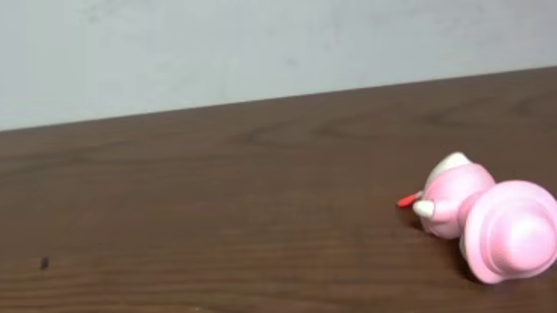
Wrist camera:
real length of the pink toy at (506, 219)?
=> approximately 3.8 in
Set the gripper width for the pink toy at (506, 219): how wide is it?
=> approximately 2.2 in
